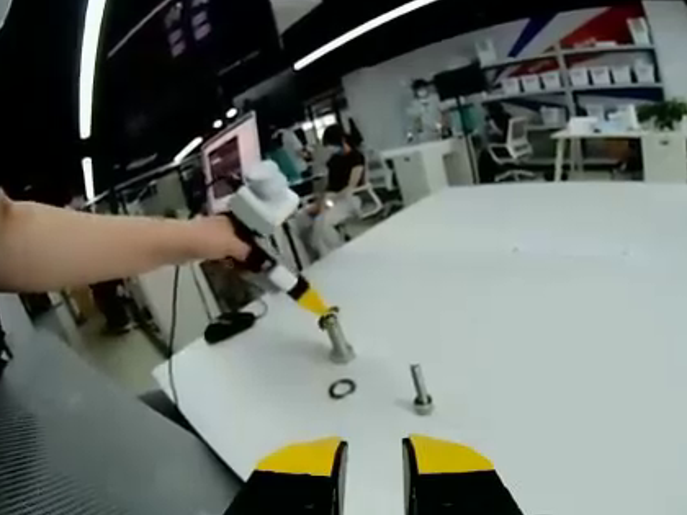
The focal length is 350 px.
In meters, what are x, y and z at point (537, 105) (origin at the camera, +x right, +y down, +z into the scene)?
(2.942, -2.425, 4.378)

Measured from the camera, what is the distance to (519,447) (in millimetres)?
240

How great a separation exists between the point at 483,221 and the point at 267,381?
646 mm

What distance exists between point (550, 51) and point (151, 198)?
6277mm

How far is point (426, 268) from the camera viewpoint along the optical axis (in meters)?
0.66

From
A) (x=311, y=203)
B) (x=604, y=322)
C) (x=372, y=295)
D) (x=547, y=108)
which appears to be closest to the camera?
(x=604, y=322)

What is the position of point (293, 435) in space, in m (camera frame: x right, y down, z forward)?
(-0.057, 0.196, 0.343)

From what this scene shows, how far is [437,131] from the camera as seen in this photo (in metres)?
4.72

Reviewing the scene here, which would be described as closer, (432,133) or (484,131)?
(484,131)

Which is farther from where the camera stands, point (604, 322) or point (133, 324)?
point (133, 324)

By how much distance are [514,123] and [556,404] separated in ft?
15.96

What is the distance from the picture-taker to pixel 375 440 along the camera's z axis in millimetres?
306

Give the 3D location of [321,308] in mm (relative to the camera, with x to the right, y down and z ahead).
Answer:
(-27, 63, 427)

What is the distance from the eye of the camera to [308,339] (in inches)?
21.18

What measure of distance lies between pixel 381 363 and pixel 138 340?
10.729 ft

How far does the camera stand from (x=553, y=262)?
52.3 cm

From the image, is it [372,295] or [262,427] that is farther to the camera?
[372,295]

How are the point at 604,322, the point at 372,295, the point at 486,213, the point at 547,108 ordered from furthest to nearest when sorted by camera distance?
the point at 547,108
the point at 486,213
the point at 372,295
the point at 604,322

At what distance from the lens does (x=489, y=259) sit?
61.2 centimetres

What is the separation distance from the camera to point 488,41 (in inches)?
175.44

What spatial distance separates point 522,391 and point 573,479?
12.0 centimetres

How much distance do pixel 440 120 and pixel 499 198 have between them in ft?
13.66

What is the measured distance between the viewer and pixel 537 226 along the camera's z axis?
0.69 m
